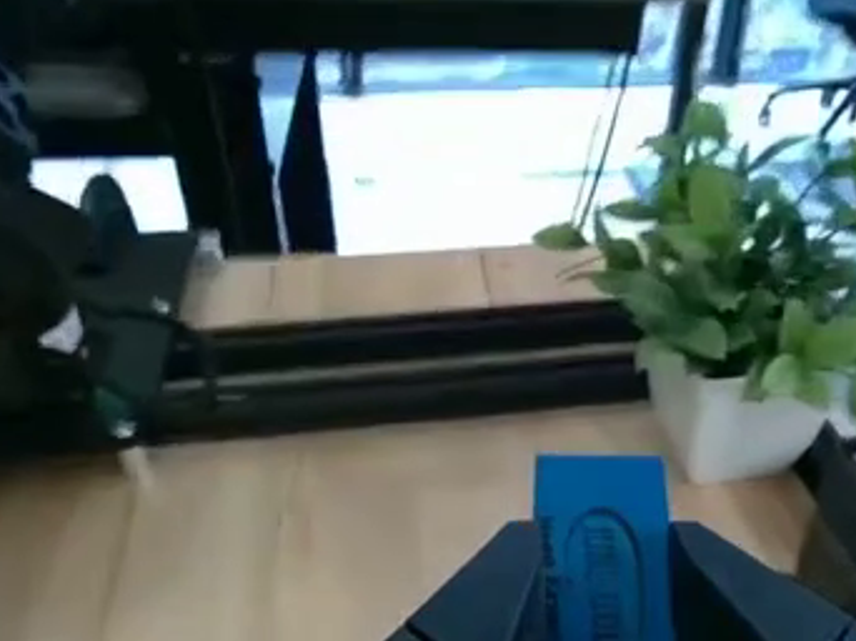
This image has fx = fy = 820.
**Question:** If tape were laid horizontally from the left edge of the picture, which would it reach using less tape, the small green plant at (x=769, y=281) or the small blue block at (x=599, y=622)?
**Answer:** The small blue block.

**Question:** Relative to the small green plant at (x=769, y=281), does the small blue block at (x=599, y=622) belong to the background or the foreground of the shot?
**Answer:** The foreground.

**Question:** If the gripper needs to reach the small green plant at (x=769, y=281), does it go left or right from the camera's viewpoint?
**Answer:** Right.

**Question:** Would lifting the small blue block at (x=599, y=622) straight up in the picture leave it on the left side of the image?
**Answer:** No.

